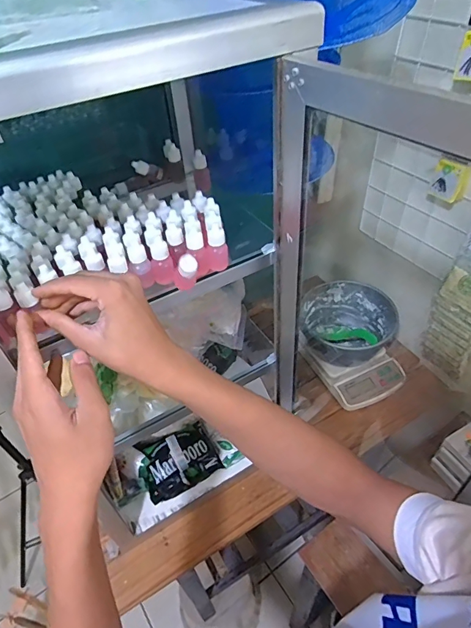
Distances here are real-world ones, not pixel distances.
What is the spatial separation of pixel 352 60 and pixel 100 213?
2.007 feet

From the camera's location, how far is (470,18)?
0.563m

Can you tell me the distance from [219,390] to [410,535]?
209mm

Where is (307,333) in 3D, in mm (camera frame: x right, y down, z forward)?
(142, 38, 815)

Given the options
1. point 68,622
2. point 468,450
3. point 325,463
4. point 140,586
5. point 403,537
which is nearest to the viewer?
point 68,622

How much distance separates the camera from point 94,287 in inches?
14.12

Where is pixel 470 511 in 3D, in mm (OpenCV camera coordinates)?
(193, 163, 339)

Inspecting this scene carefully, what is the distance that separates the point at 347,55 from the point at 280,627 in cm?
151.3

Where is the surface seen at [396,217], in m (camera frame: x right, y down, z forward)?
(0.328, -0.196, 0.836)

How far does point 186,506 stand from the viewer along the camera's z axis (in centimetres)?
71.6

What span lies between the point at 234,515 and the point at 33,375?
51.9cm

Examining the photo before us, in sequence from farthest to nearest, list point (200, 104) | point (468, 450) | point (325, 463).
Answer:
point (468, 450) → point (200, 104) → point (325, 463)

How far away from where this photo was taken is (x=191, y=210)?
46.7 centimetres

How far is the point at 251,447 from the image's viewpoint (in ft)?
1.380

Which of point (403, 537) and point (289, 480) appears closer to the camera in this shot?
point (403, 537)

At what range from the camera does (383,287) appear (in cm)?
97.0

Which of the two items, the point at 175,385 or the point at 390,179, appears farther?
the point at 390,179

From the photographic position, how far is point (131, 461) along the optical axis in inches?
26.68

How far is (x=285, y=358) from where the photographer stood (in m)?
0.567

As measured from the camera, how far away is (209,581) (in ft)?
3.385

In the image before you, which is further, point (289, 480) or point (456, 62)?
point (456, 62)

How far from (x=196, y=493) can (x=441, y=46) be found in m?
0.819

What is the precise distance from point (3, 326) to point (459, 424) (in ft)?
3.017
